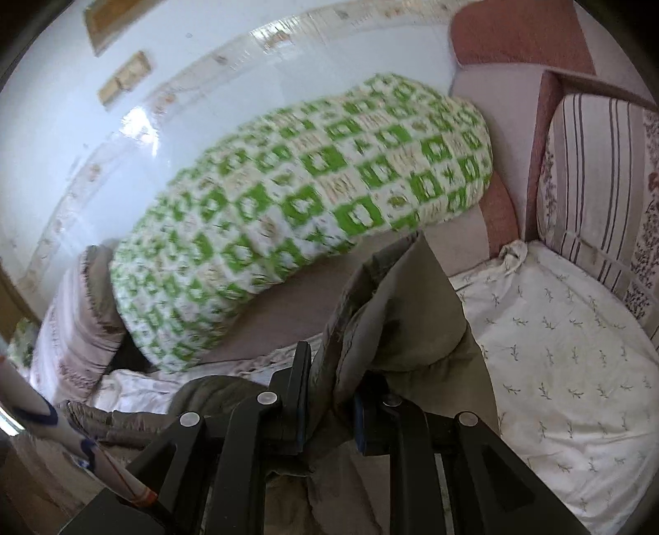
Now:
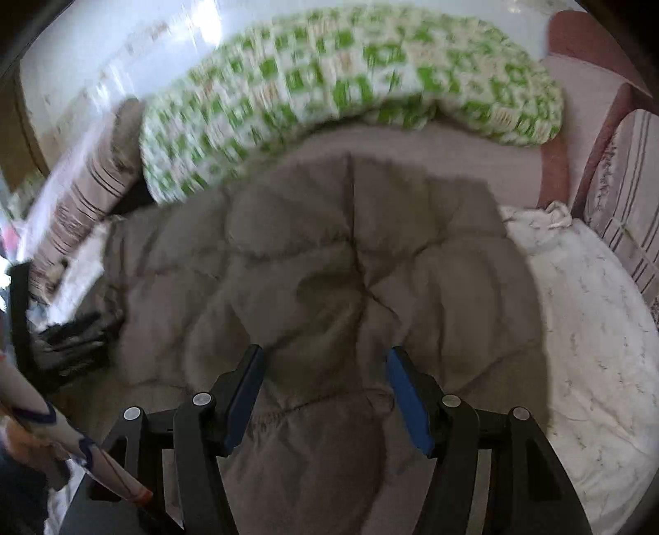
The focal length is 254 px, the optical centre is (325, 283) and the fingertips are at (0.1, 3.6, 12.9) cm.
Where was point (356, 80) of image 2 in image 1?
[284, 245]
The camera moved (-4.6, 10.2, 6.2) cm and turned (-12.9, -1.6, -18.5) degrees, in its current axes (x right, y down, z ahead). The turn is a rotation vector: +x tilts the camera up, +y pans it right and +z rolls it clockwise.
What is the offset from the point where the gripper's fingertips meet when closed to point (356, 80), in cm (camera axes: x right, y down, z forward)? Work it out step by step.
In image 1: (284, 245)
Lens distortion: too large to triangulate
Depth ≈ 20.5 cm
Right of the camera ≈ 3.3 cm
Down from the camera ≈ -21.6 cm
Offset = (right, down, depth) − fingertips = (3.3, -21.6, 20.5) − (0.1, 3.6, 12.9) = (3.2, -25.2, 7.6) cm
Between the fingers? no
